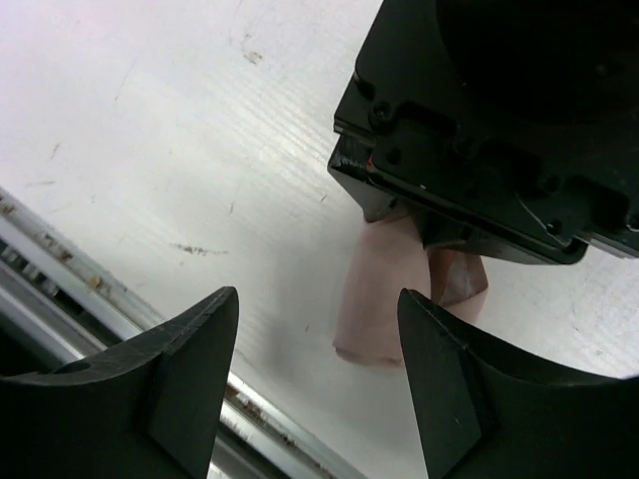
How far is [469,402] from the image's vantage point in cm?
7.6

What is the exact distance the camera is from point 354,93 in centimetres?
9.5

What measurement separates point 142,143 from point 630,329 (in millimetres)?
266

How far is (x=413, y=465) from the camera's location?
0.198 meters

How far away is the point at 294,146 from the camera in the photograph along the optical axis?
208 mm

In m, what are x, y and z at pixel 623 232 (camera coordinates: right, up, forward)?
(0.069, 0.002, 0.090)

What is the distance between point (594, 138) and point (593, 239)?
2.4 centimetres

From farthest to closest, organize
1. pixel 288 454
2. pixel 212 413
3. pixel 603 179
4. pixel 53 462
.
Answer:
1. pixel 288 454
2. pixel 212 413
3. pixel 603 179
4. pixel 53 462

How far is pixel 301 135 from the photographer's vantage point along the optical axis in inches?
8.18

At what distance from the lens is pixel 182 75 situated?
213 millimetres

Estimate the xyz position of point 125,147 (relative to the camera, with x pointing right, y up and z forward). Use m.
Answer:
(-0.105, 0.050, 0.214)

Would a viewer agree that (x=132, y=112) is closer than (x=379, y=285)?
No

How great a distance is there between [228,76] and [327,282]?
0.121m

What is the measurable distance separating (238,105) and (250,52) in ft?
0.097

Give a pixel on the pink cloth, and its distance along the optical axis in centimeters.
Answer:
[380,290], 17.1 centimeters

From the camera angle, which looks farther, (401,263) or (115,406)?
(401,263)

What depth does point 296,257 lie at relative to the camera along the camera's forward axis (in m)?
0.206

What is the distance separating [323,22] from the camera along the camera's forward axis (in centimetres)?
20.9
